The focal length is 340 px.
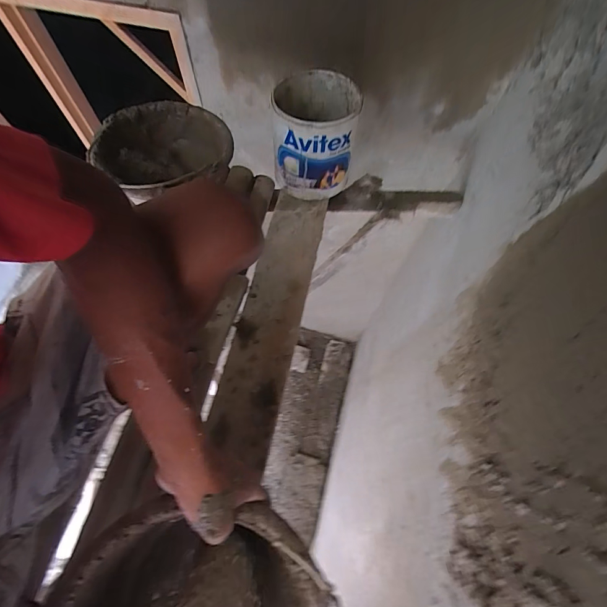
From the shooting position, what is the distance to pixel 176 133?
72.1 centimetres

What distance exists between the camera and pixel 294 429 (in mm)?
2524

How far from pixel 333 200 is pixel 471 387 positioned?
548 mm

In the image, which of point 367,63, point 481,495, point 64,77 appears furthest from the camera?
point 64,77

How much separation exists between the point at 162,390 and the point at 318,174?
0.586 metres

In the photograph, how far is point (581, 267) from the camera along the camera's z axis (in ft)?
1.297

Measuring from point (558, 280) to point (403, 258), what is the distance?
99.8cm

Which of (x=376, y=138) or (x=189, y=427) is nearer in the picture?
(x=189, y=427)

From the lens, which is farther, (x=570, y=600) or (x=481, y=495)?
(x=481, y=495)

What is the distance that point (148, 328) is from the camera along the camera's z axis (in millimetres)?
267

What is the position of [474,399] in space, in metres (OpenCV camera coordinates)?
(0.269, 0.151, 0.567)

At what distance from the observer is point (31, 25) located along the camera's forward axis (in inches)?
42.78

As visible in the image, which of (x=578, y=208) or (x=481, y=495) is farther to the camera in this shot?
(x=481, y=495)

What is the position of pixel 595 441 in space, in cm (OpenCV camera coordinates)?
(25.7, 12.1, 32.2)

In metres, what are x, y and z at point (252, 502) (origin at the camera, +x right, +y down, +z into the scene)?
(-0.053, 0.200, 0.356)

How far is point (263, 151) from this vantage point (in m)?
1.177

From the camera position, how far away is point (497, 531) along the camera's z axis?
431mm

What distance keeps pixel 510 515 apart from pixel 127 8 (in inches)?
53.00

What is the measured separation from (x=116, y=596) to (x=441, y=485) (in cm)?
49.5

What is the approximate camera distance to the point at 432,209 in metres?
0.928

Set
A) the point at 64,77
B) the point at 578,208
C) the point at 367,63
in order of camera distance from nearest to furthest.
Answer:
the point at 578,208, the point at 367,63, the point at 64,77

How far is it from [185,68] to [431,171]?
2.687 ft

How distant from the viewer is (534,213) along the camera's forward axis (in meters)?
0.533
